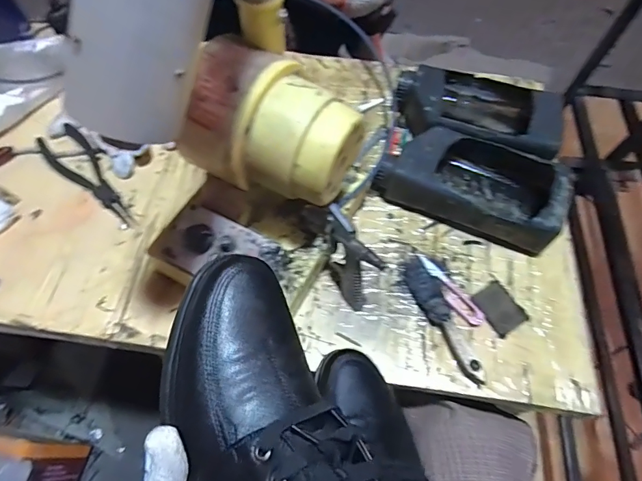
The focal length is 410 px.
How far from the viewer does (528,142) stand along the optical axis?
52.7 cm

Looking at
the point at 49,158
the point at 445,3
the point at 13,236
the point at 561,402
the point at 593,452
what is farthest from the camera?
the point at 445,3

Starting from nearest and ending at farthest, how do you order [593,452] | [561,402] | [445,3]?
[561,402] < [593,452] < [445,3]

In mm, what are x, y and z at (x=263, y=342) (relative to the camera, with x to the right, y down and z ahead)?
(-39, 69, 279)

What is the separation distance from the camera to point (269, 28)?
340 millimetres

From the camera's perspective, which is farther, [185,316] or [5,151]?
[5,151]

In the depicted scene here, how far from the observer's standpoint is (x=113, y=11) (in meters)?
0.193

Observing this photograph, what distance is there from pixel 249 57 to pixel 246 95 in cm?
4.0

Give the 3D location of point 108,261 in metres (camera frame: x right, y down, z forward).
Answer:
(-0.254, 0.025, 0.492)

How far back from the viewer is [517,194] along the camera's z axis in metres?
0.552

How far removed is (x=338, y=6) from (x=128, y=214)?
54.9 centimetres

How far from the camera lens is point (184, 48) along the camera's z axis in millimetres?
215

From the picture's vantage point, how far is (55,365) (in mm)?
879

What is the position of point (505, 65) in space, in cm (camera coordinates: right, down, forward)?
(63.6, -60.3, 141.9)

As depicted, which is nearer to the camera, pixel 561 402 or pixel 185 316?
pixel 185 316

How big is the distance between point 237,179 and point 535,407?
1.238ft

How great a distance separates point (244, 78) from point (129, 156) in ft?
0.986

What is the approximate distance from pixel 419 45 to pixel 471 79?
1094 mm

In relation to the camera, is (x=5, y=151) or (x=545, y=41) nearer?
(x=5, y=151)

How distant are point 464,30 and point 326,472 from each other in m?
1.767

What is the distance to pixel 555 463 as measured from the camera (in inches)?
32.80

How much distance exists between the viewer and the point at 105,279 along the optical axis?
482 millimetres

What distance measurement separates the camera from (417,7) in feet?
5.029
